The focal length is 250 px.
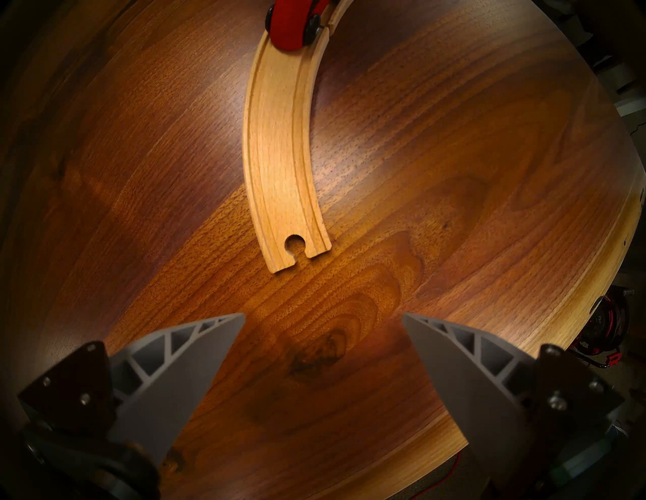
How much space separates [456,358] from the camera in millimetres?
74

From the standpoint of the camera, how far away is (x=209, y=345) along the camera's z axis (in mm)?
88

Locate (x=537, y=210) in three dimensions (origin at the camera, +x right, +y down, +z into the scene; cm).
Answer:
(15.4, -2.9, 15.4)

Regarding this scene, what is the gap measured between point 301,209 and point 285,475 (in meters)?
0.20

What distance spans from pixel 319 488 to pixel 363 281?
17.5 centimetres

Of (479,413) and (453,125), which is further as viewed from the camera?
(453,125)

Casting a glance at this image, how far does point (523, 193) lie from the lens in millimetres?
154

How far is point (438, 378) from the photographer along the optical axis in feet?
0.28

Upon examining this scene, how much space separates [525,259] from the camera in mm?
156

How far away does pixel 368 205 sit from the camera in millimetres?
154

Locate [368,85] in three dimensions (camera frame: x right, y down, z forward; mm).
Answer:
(30, -108, 149)

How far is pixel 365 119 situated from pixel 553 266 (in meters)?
0.17

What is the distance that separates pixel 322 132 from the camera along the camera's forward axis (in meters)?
0.15

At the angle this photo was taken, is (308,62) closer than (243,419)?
Yes

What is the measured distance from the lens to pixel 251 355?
0.521 feet

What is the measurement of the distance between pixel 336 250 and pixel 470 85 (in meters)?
0.15

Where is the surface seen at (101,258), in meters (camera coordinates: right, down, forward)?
(-0.160, 0.006, 0.154)

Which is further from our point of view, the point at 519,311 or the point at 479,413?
the point at 519,311

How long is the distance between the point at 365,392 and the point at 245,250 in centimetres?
12.5

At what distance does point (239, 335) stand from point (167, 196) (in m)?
0.10

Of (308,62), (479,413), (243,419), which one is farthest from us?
(243,419)

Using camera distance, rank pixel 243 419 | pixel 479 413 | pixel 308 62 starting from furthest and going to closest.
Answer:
pixel 243 419 → pixel 308 62 → pixel 479 413

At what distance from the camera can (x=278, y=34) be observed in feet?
0.42
